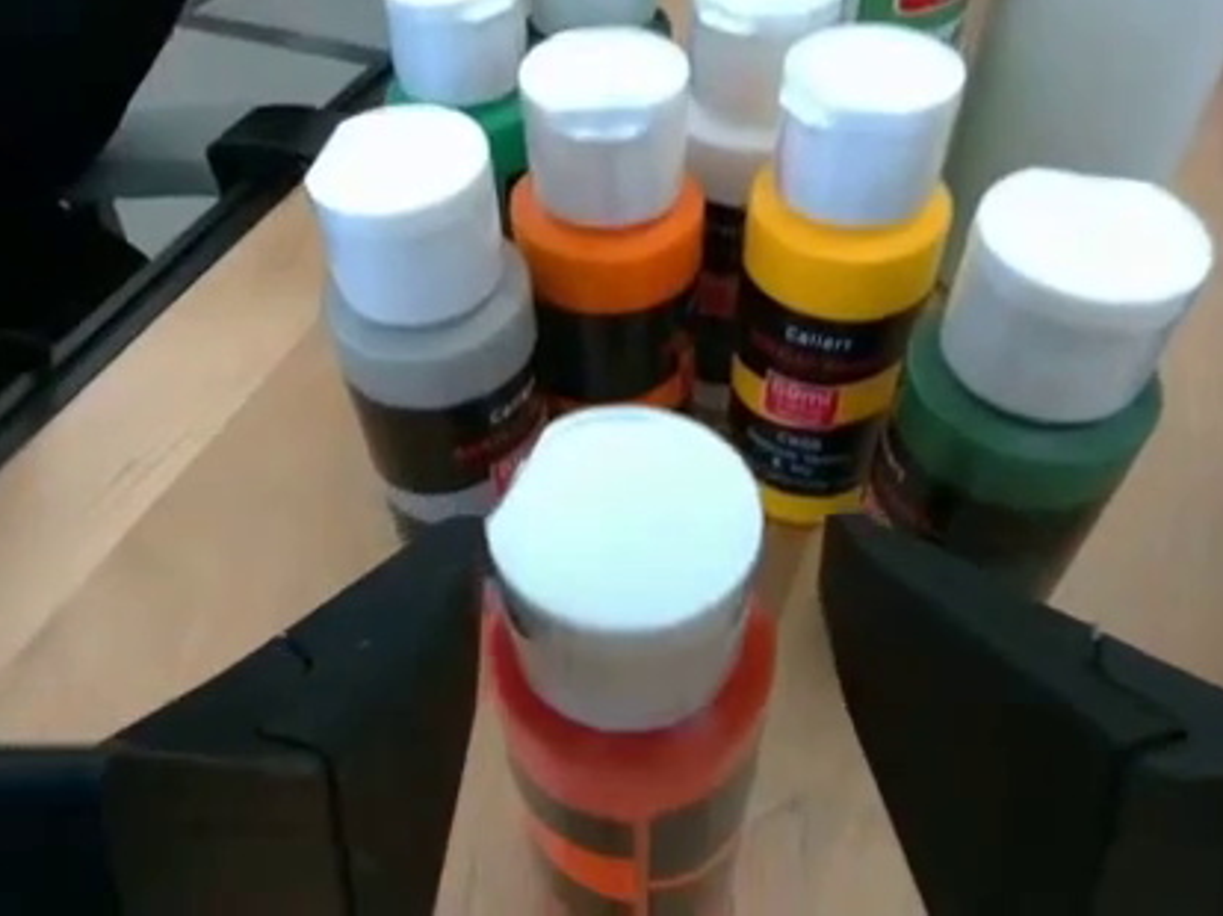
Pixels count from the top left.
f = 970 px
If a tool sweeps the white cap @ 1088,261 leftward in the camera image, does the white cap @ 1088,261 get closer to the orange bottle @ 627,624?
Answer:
yes
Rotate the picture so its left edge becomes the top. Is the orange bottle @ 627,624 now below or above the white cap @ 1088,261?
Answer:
above
